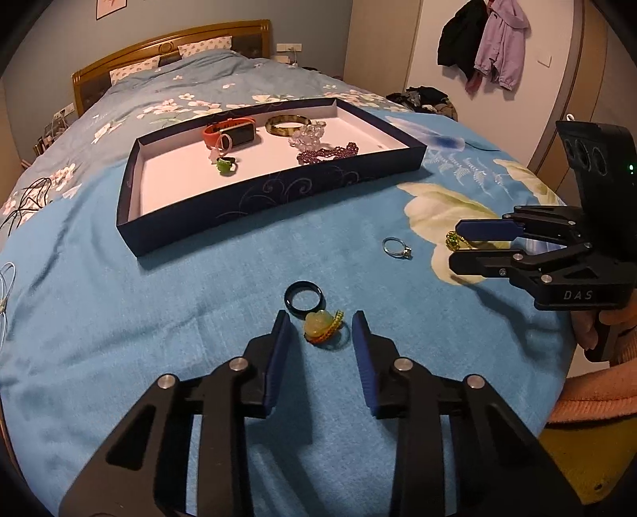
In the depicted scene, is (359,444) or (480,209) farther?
(480,209)

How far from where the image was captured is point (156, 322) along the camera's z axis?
11.7 centimetres

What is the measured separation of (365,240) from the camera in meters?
0.174

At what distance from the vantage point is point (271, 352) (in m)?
0.087

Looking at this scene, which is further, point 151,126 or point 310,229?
point 151,126

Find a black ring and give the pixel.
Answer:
(303, 298)

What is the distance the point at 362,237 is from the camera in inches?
6.93

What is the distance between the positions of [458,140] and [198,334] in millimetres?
454

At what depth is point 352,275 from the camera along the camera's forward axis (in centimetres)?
15.4

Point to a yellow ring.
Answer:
(323,325)

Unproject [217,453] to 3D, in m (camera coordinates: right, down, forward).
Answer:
(-0.025, 0.047, 0.041)

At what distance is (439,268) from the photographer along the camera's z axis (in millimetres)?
165

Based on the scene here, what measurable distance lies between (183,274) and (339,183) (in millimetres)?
146

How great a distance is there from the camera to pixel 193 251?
15.3cm

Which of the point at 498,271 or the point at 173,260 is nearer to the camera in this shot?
the point at 498,271

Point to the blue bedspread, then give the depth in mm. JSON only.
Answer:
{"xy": [159, 318], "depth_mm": 119}

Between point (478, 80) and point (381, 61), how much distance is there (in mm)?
1007

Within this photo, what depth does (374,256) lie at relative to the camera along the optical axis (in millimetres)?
166

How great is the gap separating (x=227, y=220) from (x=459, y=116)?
1833mm

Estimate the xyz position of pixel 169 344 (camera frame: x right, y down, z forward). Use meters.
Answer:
(-0.084, 0.048, 0.110)
